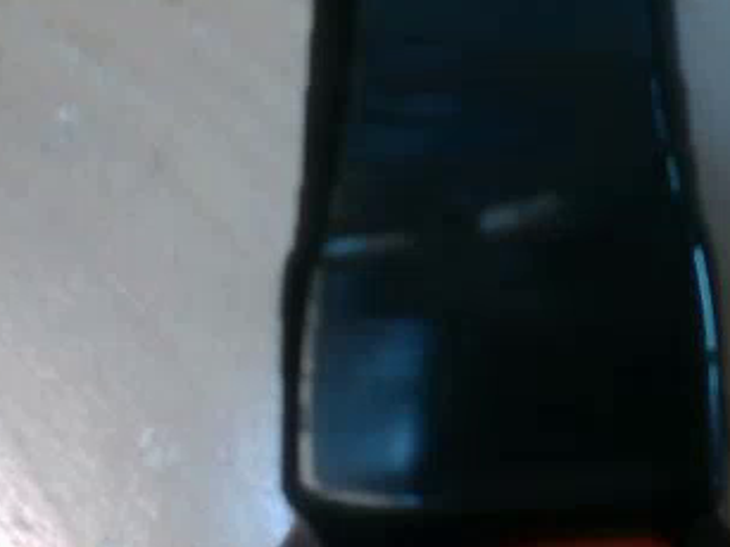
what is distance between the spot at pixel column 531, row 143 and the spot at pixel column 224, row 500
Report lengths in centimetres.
5.3
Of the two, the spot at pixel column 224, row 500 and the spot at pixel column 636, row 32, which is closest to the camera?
spot at pixel column 636, row 32
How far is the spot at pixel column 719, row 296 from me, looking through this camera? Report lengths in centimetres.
12.1
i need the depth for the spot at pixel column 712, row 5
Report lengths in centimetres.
13.1
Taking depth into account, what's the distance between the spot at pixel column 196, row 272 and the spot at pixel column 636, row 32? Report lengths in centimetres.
5.3
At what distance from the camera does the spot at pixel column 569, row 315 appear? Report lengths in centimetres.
9.0
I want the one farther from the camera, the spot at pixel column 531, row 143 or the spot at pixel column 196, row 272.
spot at pixel column 196, row 272
